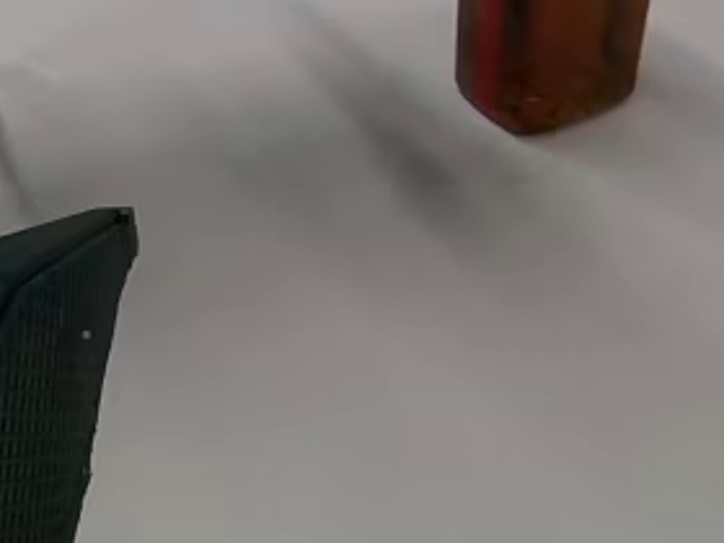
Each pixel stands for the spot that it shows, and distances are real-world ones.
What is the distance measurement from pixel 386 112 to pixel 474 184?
4.8 centimetres

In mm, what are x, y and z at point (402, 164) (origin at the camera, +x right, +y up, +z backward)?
(12, 33, -317)

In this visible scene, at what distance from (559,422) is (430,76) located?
0.154 metres

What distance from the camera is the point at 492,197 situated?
0.997 feet

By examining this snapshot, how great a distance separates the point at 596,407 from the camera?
24.6 cm

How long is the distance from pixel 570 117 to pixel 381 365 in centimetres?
11.8

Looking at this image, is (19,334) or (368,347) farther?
(368,347)

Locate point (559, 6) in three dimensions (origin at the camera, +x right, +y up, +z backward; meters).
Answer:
(0.059, 0.078, -0.297)

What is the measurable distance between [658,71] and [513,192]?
8.9 cm

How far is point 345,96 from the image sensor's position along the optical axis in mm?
346

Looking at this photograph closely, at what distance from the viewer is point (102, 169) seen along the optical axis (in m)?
0.317

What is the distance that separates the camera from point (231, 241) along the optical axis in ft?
0.956

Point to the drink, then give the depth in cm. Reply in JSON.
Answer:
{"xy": [552, 27], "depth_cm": 30.2}

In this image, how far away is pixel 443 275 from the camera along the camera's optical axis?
0.281 m

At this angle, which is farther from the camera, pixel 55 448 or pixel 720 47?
pixel 720 47

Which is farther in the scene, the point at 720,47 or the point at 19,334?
the point at 720,47

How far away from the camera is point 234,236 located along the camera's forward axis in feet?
0.959

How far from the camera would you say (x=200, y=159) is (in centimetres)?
32.1
